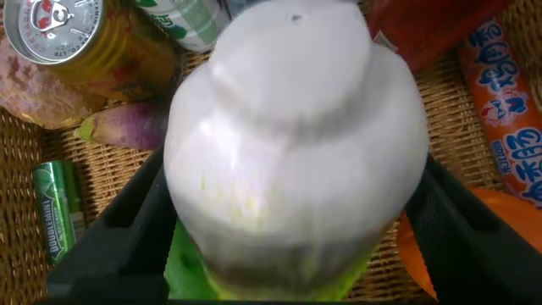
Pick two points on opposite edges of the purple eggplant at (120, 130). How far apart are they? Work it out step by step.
Physical span ≈ 3.2 cm
Opposite edges: (120, 146), (122, 105)
Span in pixels = √((122 - 120)² + (146 - 105)²) = 41 px
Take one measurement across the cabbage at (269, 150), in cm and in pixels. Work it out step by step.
Physical span ≈ 7.9 cm
Opposite edges: (164, 150), (428, 150)
Span in pixels = 428 - 164 = 264 px
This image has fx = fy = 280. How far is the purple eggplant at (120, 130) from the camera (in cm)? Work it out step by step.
Depth = focal length · physical span / span in pixels = 280 · 3.2 / 41 = 21.9 cm
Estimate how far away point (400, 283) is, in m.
0.202
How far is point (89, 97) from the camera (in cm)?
21.8
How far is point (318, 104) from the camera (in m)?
0.063
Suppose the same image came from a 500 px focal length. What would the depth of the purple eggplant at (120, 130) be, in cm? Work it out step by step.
Depth = focal length · physical span / span in pixels = 500 · 3.2 / 41 = 39.0 cm
